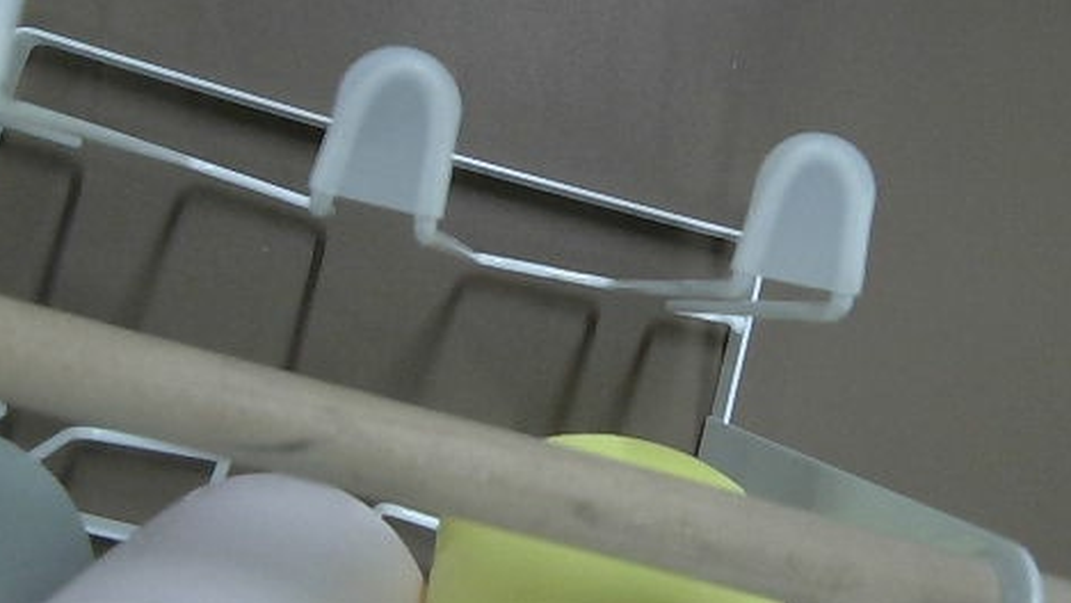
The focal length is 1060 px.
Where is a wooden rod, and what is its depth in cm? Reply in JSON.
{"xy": [67, 366], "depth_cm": 14.0}
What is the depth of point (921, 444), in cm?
33.2
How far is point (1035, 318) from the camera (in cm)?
33.8
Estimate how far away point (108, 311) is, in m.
0.306
